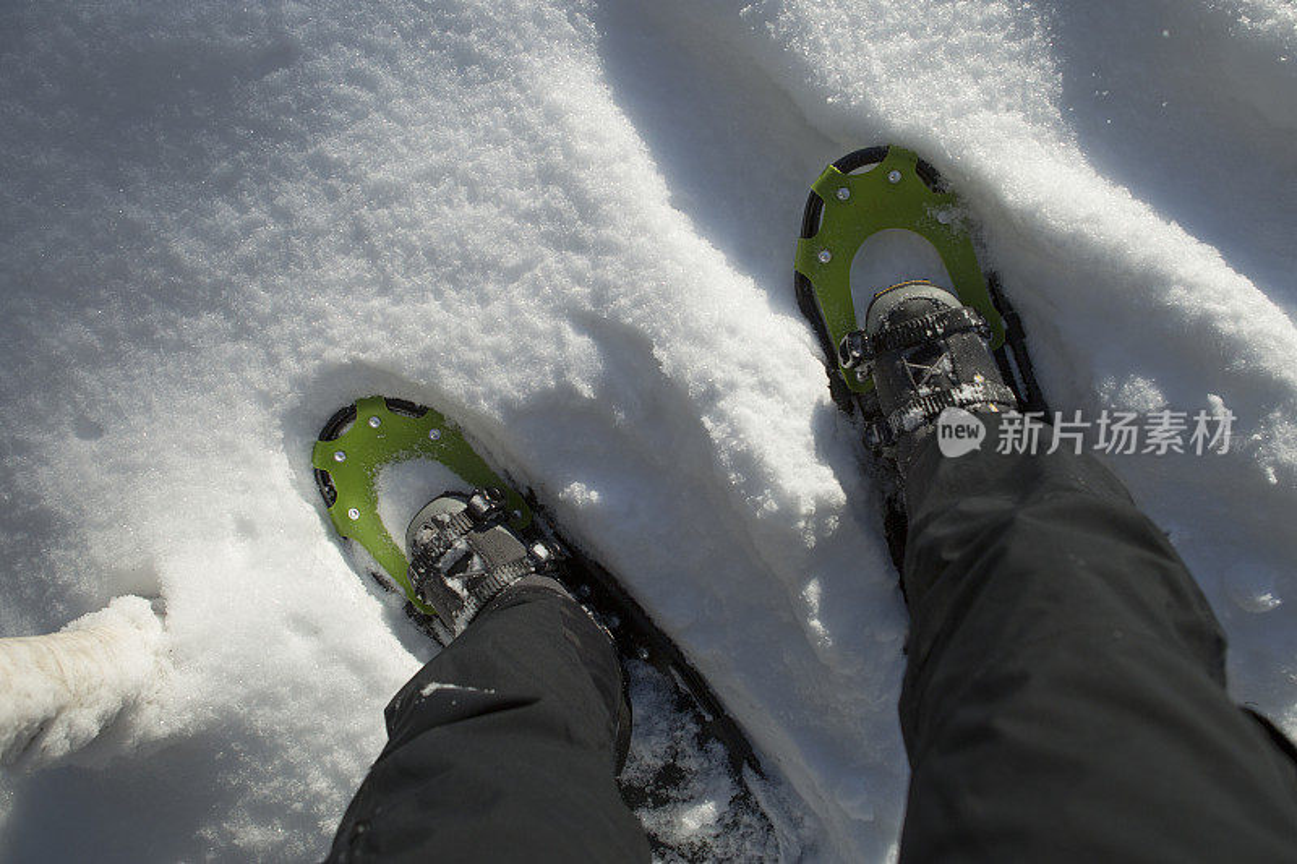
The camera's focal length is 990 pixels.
In reality, the black binding strap at 910,334 is 0.025 metres wide.
The estimated width of the black boot at 924,362 is 0.123 metres.
The camera's distance to the black binding strap at 910,334 comes out to 0.965 metres.
